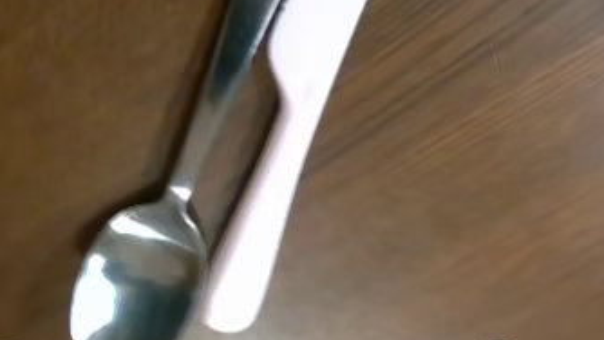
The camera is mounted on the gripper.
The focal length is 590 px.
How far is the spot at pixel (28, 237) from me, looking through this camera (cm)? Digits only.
20.1
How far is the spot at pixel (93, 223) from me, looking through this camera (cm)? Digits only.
20.1
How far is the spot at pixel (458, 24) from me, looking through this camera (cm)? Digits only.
18.1
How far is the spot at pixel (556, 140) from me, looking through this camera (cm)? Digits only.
20.3
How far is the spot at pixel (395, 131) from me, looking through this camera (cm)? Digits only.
19.6
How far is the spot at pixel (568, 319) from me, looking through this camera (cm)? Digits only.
24.3
